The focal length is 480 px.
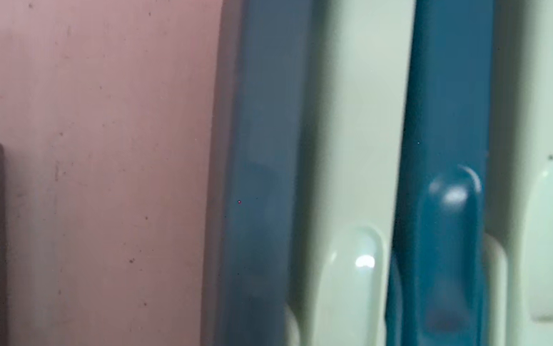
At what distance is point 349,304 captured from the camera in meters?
0.105

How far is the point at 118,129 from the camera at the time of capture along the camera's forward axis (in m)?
0.123

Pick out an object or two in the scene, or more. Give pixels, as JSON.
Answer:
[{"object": "storage box wall", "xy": [245, 206]}]

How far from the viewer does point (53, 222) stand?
0.117 metres

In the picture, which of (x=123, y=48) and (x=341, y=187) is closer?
(x=341, y=187)

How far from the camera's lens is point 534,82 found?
0.123 meters

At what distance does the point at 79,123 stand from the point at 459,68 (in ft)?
0.305

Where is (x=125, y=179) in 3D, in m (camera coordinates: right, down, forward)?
(-0.041, 0.002, 0.124)

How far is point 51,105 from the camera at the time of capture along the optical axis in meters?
0.117

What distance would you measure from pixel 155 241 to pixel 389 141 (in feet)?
0.213

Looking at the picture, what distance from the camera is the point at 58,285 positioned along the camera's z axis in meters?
0.118

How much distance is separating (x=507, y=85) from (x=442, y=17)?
0.024m

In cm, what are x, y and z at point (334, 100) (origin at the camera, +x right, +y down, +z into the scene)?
(1.1, -1.4, 10.2)

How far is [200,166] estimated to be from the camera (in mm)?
132

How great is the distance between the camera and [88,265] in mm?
121
